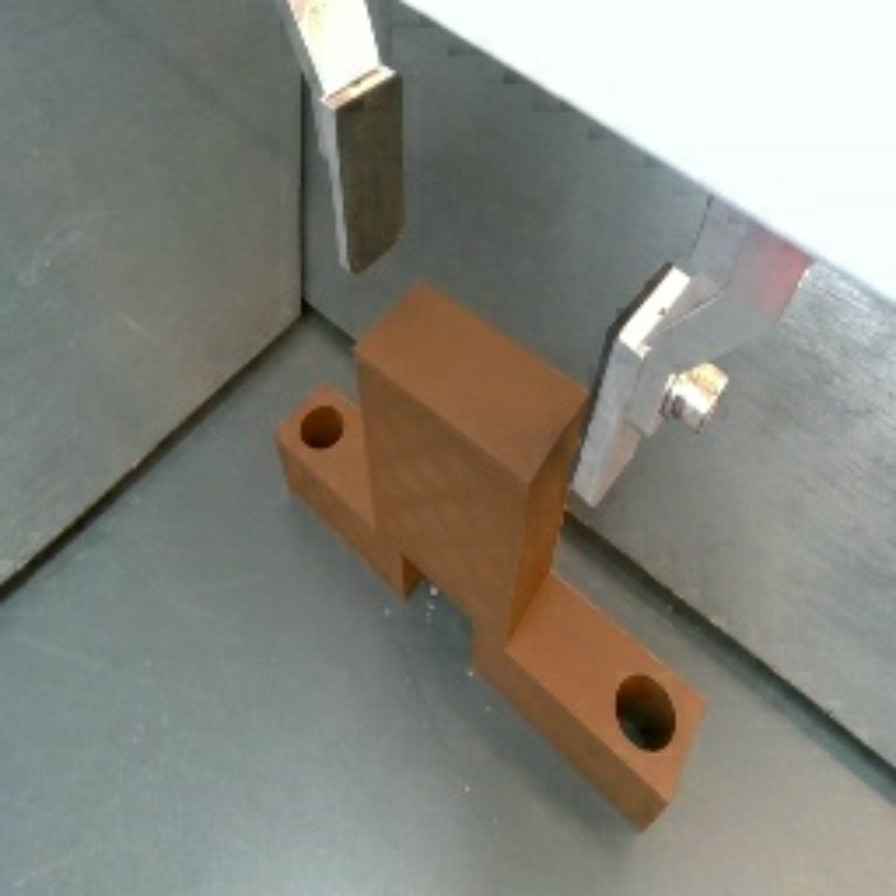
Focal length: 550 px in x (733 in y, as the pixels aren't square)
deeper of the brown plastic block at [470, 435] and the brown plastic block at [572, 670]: the brown plastic block at [572, 670]
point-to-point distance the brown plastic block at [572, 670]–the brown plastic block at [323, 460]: 11.5 cm
